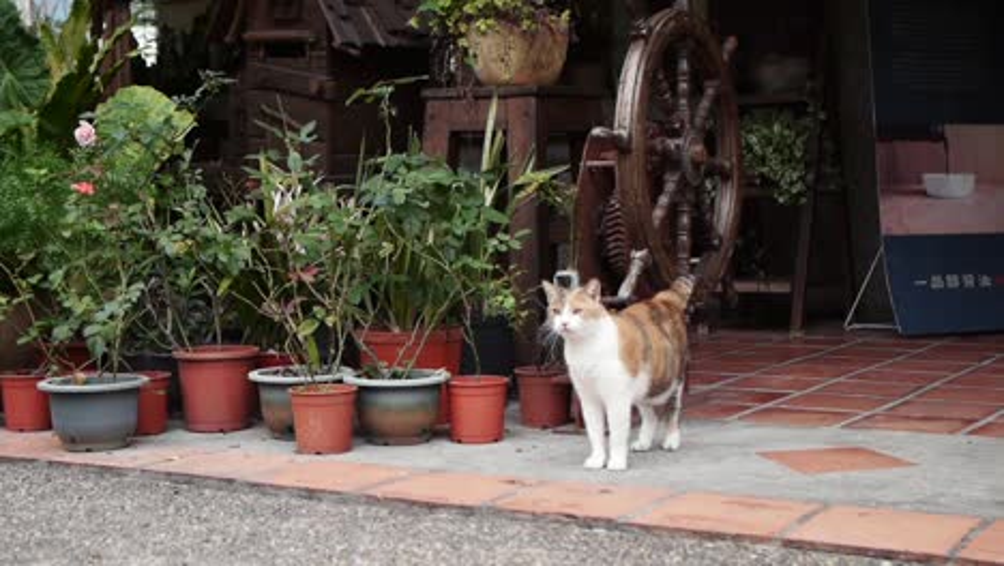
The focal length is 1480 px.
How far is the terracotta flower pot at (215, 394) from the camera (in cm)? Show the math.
Endpoints: (217, 344), (216, 432)
Real span ≈ 29.3 cm
Apparent span = √((217 - 216)² + (432 - 344)²) = 88 px
Distance from the camera = focal length · real span / apparent span = 1480 · 29.3 / 88 = 492.8 cm
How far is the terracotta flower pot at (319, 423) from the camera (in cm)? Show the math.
Endpoints: (323, 383), (323, 454)
Real span ≈ 21.6 cm
Apparent span = 454 - 383 = 71 px
Distance from the camera = focal length · real span / apparent span = 1480 · 21.6 / 71 = 450.3 cm
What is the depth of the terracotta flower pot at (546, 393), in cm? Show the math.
Endpoints: (542, 367), (542, 429)
Real span ≈ 20.3 cm
Apparent span = 429 - 367 = 62 px
Distance from the camera = focal length · real span / apparent span = 1480 · 20.3 / 62 = 484.6 cm
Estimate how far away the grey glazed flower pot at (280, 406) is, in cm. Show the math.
Endpoints: (248, 372), (350, 372)
Real span ≈ 32.7 cm
Apparent span = 350 - 248 = 102 px
Distance from the camera = focal length · real span / apparent span = 1480 · 32.7 / 102 = 474.5 cm
